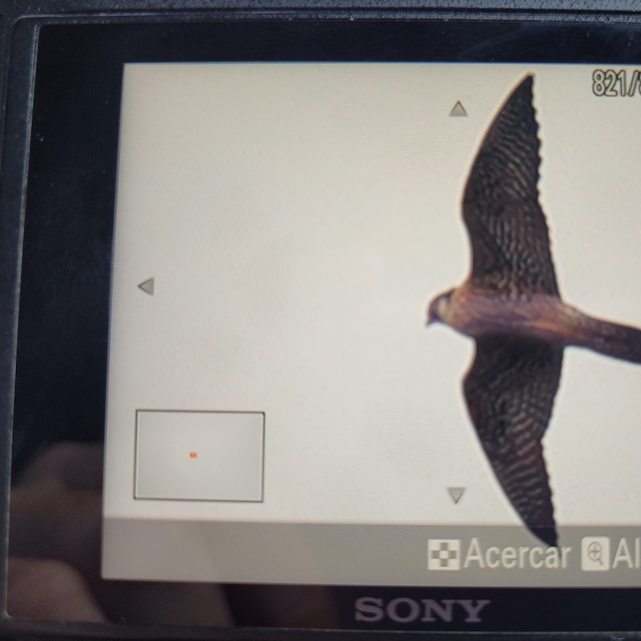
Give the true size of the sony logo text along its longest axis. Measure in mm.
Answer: 11
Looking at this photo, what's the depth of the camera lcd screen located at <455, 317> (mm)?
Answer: 76
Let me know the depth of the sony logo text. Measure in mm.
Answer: 76
